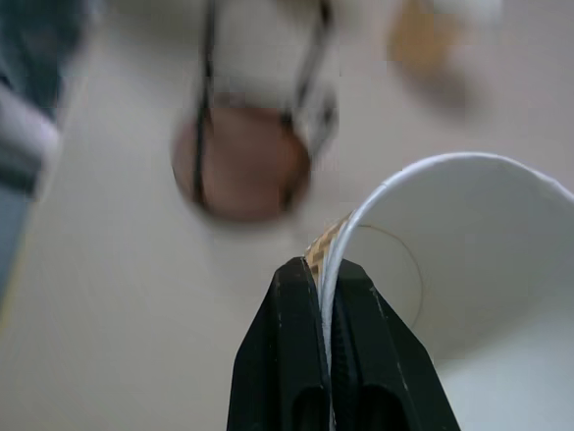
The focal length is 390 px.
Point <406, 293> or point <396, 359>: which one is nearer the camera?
point <396, 359>
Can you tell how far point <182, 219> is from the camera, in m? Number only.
0.264
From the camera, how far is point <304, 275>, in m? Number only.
0.076
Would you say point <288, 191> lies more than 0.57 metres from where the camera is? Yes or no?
No
